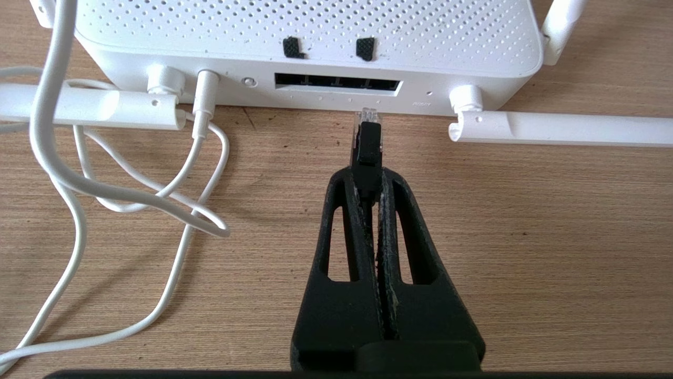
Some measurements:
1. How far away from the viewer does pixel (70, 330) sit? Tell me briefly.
12.5 cm, roughly.
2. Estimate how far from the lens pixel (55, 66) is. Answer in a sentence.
That's 6.5 cm.
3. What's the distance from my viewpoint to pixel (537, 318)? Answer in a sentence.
I'd estimate 14.6 cm.
